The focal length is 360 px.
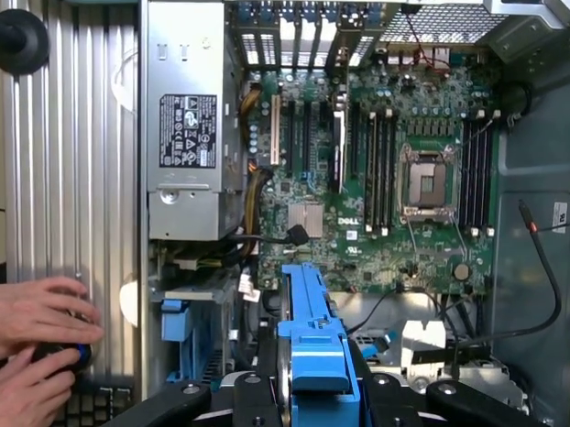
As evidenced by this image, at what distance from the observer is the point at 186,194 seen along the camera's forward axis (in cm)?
32.2

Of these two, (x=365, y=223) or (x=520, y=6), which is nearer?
(x=520, y=6)

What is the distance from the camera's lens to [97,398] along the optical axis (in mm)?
474

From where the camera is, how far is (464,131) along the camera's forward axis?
0.463m

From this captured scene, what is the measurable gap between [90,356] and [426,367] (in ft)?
1.424

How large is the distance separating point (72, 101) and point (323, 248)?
1.291ft

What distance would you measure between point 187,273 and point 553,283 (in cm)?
37.0

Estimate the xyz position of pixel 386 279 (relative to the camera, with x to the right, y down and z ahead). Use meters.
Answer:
(0.134, 0.088, 0.477)

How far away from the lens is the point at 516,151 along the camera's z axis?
438mm

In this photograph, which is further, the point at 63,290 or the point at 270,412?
the point at 63,290

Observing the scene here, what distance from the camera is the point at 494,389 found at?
397mm

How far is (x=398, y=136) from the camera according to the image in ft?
1.526

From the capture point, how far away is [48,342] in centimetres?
45.4

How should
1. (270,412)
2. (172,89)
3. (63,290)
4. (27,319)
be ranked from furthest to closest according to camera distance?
(63,290)
(27,319)
(172,89)
(270,412)

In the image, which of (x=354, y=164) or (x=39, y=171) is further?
(x=39, y=171)

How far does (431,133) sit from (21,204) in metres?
0.562

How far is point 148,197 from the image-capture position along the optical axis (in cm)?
32.4

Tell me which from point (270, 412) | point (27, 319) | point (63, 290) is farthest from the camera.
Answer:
point (63, 290)

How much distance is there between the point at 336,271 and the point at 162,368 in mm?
238

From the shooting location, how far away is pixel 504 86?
1.477 feet

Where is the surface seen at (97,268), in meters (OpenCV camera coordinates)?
(-0.263, 0.078, 0.500)

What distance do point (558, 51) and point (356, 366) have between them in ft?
1.357

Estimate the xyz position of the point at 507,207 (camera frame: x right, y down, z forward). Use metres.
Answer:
(0.278, -0.007, 0.450)
